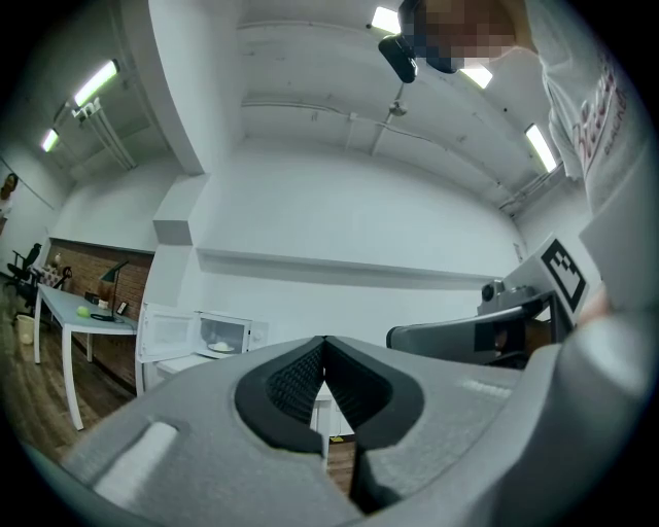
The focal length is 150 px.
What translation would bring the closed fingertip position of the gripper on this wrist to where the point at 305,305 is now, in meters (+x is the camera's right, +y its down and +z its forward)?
(-0.174, 0.298, 1.062)

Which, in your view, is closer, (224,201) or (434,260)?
(224,201)

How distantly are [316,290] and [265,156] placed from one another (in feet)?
5.14

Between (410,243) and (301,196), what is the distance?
1120 mm

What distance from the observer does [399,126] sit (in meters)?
1.47

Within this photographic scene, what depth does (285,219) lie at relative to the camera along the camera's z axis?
1.24 meters

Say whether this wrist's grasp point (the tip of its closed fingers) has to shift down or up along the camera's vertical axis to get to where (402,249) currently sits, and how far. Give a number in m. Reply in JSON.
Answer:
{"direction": "up", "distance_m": 0.148}

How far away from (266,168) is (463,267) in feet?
7.93

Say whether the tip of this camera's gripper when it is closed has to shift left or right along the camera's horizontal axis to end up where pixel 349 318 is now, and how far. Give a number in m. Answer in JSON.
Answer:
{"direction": "right", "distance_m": 0.174}

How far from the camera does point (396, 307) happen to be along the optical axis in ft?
4.20

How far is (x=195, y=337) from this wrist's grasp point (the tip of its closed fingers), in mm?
991

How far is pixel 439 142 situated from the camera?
1.55 m

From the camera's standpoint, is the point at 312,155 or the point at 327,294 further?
the point at 312,155

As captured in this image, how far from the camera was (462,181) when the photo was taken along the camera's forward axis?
2.03 meters

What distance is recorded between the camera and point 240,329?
81.2 cm

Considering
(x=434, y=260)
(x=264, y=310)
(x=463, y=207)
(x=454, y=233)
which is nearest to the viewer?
(x=264, y=310)

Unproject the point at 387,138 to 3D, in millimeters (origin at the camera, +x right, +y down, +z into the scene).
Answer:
(794, -1585, 1643)

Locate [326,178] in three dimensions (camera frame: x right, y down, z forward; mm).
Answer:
(3, -846, 1505)

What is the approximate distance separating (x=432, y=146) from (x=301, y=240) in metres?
2.24

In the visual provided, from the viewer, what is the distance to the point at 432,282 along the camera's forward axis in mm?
1435

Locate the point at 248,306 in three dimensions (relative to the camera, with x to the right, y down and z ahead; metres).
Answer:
(-0.598, 0.356, 1.095)

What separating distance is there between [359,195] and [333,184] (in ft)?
0.95

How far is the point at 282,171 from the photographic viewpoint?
1.45 meters

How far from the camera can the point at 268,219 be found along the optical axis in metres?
1.22

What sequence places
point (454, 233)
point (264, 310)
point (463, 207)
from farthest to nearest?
point (463, 207) > point (454, 233) > point (264, 310)

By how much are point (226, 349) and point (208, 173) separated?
1432 millimetres

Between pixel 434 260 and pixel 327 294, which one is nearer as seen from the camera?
pixel 327 294
